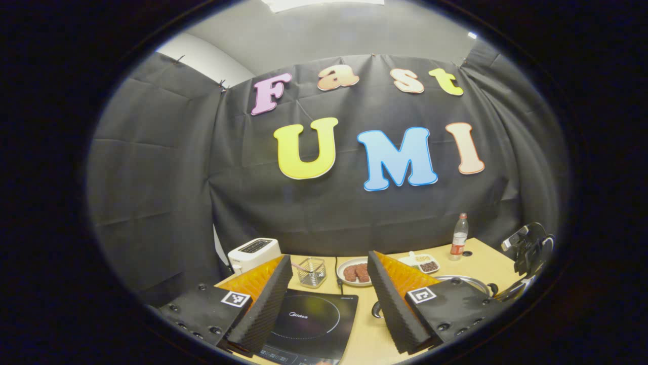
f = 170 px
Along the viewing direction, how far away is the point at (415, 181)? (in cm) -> 68.9 cm
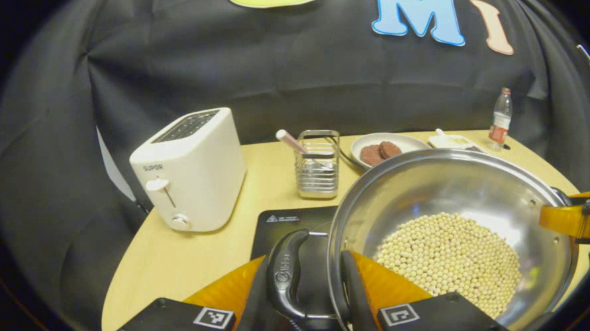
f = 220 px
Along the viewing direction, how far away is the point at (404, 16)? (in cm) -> 42.1 cm
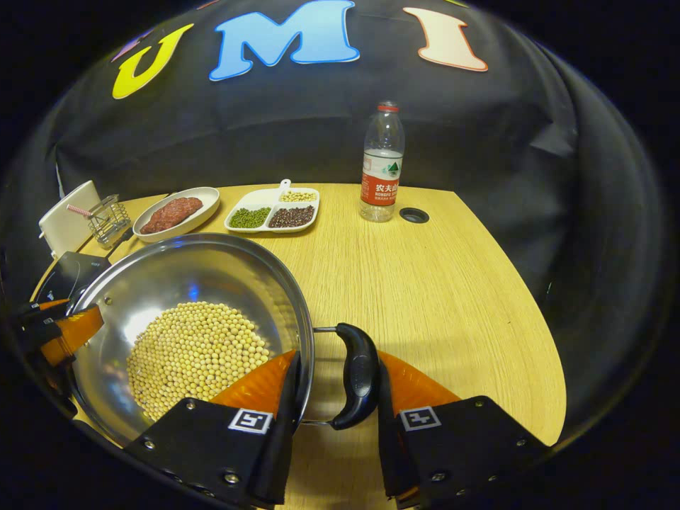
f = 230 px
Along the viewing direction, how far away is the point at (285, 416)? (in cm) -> 6.7 cm
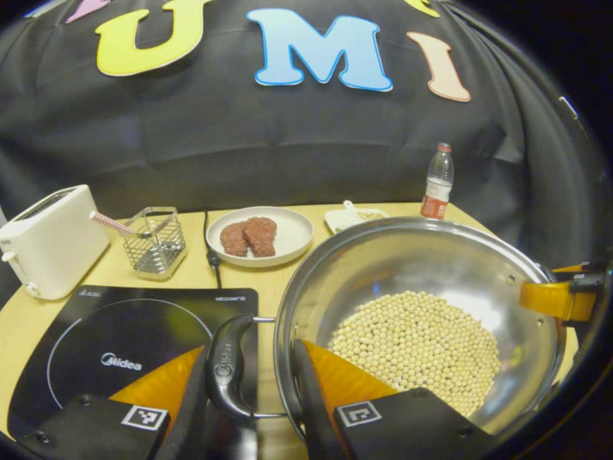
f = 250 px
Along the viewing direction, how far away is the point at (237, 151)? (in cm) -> 56.2 cm
